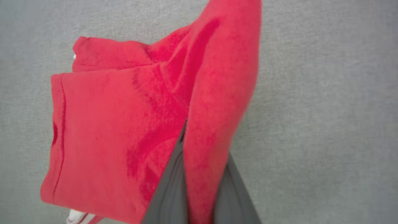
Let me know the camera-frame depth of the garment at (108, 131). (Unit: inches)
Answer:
5.5 inches.
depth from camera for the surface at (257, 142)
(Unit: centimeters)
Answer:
14.6 centimeters.
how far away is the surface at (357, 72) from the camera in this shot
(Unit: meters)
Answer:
0.139 meters.
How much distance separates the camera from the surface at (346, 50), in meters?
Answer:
0.143 meters.
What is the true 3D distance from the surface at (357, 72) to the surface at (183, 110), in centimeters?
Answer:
16.8 centimeters.
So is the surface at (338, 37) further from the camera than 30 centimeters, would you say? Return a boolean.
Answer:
False
